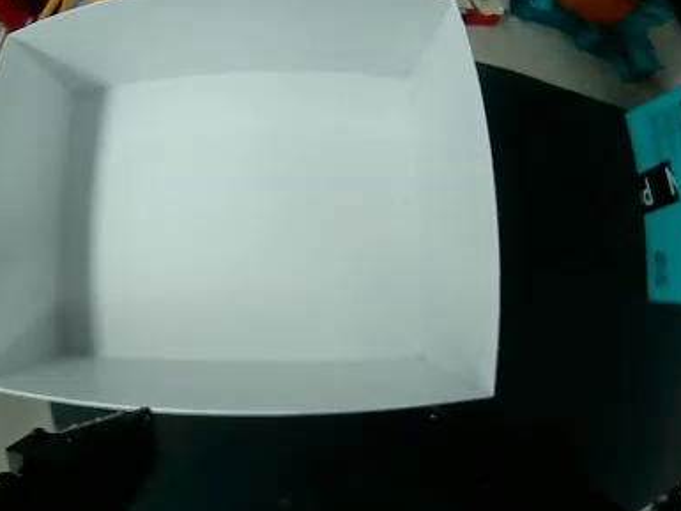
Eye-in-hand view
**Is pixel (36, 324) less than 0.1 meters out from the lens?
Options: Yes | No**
No

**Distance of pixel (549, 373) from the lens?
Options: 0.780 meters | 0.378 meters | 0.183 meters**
0.378 meters

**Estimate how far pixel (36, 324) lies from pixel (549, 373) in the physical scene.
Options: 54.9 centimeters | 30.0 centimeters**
54.9 centimeters

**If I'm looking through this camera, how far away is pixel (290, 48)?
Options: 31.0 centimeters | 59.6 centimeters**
31.0 centimeters

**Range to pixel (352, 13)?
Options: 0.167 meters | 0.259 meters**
0.259 meters

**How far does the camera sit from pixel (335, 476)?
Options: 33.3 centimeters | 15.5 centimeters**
33.3 centimeters

